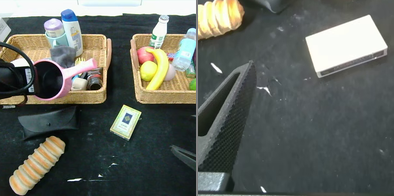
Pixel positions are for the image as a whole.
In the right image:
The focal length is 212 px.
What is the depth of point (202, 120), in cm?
8.5
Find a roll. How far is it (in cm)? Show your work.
Location: (204, 19)
Endpoints: (198, 4), (208, 38)
Size in pixels = √((208 − 198)² + (38 − 4)²) = 35 px
True size ≈ 6.0 cm
Depth = focal length × true size ÷ size in pixels = 212 × 6.0 ÷ 35 = 36.3 cm
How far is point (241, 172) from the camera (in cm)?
25.1
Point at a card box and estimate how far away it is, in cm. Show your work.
Location: (346, 44)
Endpoints: (311, 57), (380, 34)
Size in pixels = √((380 − 311)² + (57 − 34)²) = 73 px
True size ≈ 9.7 cm
Depth = focal length × true size ÷ size in pixels = 212 × 9.7 ÷ 73 = 28.2 cm
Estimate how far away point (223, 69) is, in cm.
33.5
